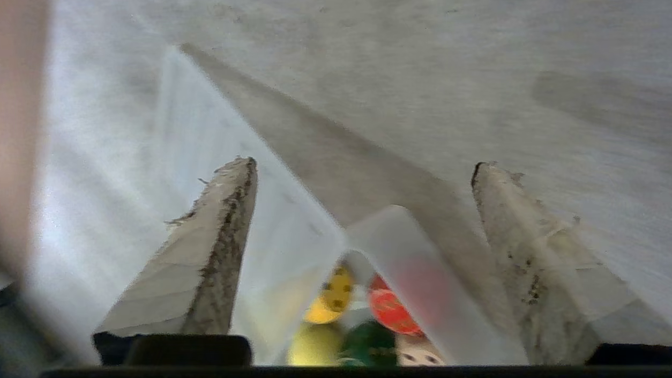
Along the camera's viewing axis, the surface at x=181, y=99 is 41.2 centimeters out.
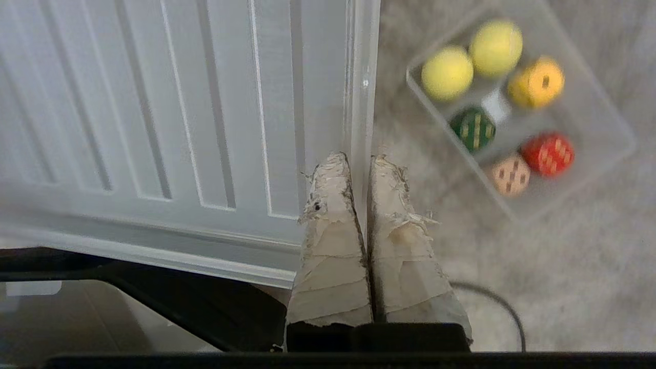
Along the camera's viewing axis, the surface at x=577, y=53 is 44.5 centimeters out.
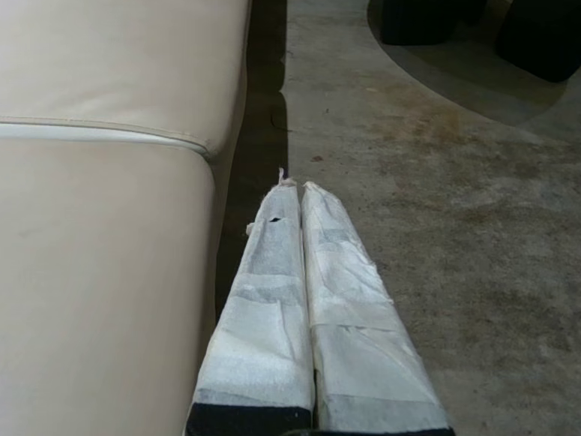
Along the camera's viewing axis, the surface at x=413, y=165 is 115.1 centimeters out.
